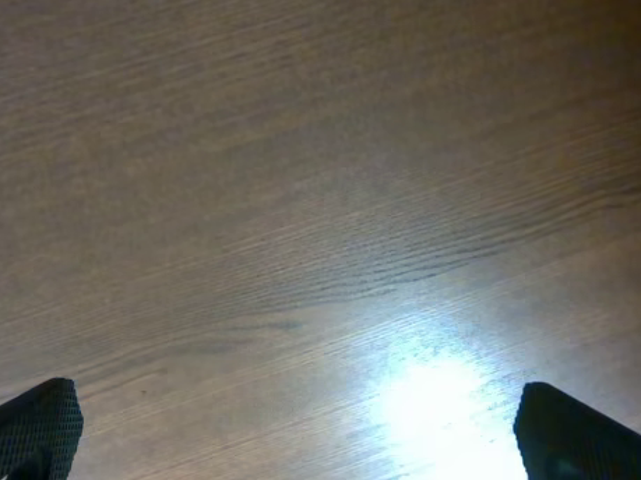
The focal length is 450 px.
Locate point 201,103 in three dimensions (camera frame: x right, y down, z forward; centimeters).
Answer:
(-7.8, -8.9, 29.1)

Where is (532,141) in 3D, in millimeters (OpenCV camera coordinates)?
(157, -73, 343)

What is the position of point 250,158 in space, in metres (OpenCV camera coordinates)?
(-0.047, -0.055, 0.303)

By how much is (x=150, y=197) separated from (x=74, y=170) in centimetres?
4.9

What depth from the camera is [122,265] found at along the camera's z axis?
29.8 cm

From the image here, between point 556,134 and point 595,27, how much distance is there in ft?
0.27

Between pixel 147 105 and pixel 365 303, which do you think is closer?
pixel 147 105

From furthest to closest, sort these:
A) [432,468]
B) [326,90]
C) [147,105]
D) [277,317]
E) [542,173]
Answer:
[432,468] → [542,173] → [277,317] → [326,90] → [147,105]

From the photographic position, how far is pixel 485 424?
1.246 ft

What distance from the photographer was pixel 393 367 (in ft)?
1.16

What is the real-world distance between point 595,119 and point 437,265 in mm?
163

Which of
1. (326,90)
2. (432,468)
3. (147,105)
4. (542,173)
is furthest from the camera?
(432,468)

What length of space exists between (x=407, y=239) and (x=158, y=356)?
0.646 ft

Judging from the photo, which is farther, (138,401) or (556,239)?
(556,239)

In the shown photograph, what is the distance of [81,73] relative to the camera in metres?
0.27

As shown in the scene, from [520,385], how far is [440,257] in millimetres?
135

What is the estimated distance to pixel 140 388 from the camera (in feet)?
1.03

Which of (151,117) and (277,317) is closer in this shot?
(151,117)

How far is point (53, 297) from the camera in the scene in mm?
292

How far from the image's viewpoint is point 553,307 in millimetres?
372

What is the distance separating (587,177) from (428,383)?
0.20 meters

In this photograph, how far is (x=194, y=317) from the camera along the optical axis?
0.31 metres

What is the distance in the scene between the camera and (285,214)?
31.4 cm
